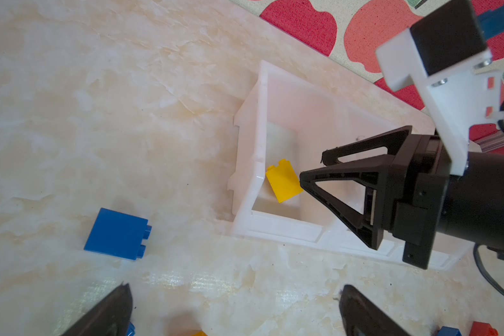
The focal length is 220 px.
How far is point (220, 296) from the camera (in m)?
0.22
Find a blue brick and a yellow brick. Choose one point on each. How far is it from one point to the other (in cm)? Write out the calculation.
Blue brick: pixel (118, 233), depth ≈ 17.6 cm
Yellow brick: pixel (281, 175), depth ≈ 26.2 cm
Difference across the image ≈ 15.7 cm
Depth difference = 26.2 - 17.6 = 8.6 cm
Straight-line distance = √(difference across the image² + depth difference²) = √(15.7² + 8.6²) = 17.9 cm
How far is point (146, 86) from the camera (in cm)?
26.9
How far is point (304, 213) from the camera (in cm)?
28.7
